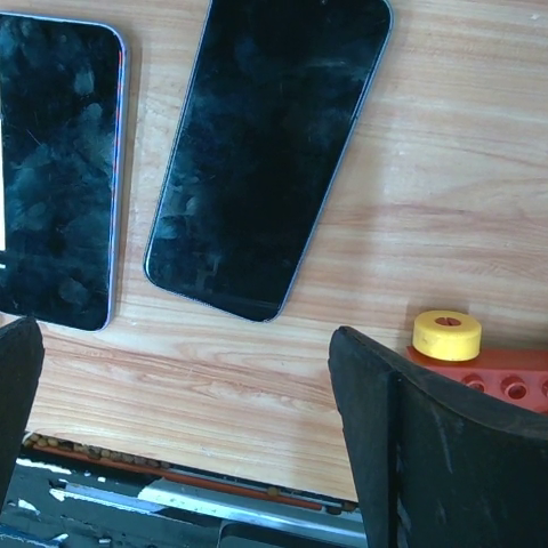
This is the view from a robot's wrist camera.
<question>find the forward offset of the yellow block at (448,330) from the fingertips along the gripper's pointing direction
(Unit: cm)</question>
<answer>Approximately 3.2 cm.</answer>
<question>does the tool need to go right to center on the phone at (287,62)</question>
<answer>Yes</answer>
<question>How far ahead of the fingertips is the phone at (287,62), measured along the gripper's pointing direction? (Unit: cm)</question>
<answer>10.9 cm in the pointing direction.</answer>
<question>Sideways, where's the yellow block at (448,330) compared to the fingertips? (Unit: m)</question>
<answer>Roughly 0.110 m right for the yellow block at (448,330).</answer>
